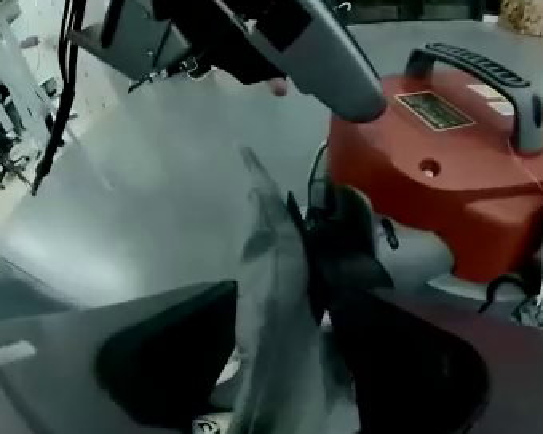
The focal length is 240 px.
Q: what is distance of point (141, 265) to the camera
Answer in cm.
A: 75.1 cm
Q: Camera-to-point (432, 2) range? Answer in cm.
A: 149.0 cm
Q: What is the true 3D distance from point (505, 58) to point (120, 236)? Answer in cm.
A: 234.6 cm
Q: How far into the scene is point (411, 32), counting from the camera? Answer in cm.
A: 147.1 cm
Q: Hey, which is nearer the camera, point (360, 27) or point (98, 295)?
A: point (98, 295)
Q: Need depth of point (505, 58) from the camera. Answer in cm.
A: 93.4 cm
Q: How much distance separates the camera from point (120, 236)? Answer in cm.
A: 82.7 cm
